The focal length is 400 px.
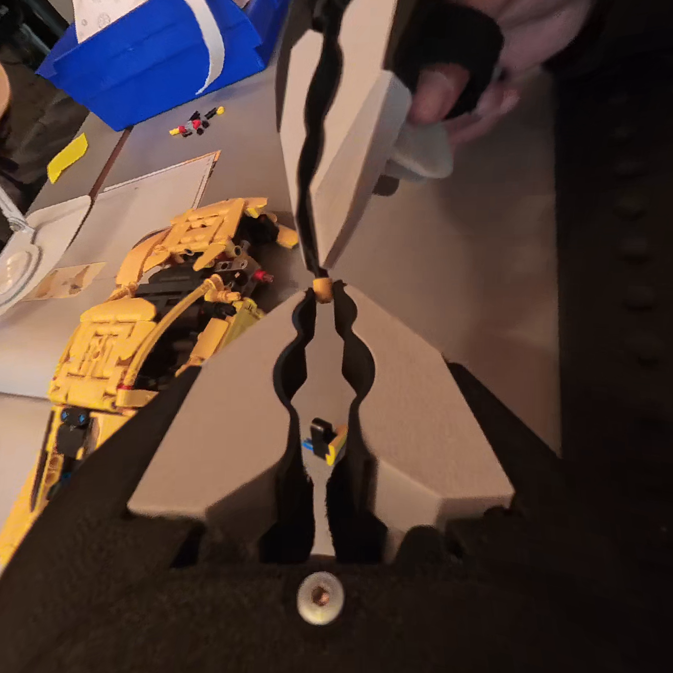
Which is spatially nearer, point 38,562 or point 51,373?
point 38,562

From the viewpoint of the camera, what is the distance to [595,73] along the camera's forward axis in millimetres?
205

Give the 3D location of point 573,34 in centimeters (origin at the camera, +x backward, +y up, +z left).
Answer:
(-18.0, 14.0, -11.0)

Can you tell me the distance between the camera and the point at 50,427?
21.4 cm

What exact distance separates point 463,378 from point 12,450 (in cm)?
34.8

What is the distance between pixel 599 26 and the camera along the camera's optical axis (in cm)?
18.1

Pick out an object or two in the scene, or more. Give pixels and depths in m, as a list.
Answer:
- blue bin [145, 56]: 0.422 m
- table [446, 285]: 0.214 m
- yellow car [145, 341]: 0.202 m
- booklet [160, 183]: 0.415 m

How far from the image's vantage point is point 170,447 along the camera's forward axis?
0.07m

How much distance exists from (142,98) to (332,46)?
45.0cm

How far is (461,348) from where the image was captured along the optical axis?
0.643 ft

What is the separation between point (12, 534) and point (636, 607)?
10.69 inches

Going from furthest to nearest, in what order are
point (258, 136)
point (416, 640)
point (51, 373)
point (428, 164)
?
point (258, 136) > point (51, 373) > point (428, 164) > point (416, 640)

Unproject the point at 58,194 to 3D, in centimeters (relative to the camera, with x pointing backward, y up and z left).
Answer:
(-54.0, 19.9, 38.9)

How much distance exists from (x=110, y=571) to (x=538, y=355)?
0.572 ft

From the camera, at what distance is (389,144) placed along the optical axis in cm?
13.0

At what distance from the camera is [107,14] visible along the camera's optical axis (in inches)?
18.27

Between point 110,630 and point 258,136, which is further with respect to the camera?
point 258,136

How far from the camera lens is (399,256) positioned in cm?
23.6
